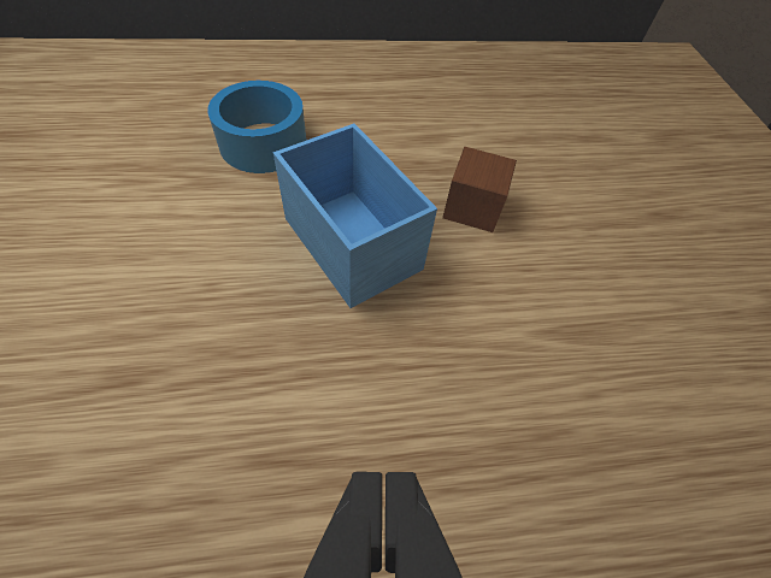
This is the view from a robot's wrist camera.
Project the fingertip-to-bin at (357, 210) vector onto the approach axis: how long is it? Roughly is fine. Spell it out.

three hundred sixty-six millimetres

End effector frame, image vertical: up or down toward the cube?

up

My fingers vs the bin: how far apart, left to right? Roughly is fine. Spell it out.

left thirty millimetres

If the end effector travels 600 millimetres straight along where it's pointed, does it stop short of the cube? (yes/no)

no

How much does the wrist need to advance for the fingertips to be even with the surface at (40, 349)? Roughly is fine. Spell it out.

two hundred twenty-one millimetres

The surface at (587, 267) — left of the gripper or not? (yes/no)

no

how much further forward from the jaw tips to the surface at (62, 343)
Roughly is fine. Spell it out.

two hundred twenty-six millimetres

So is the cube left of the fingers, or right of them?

right

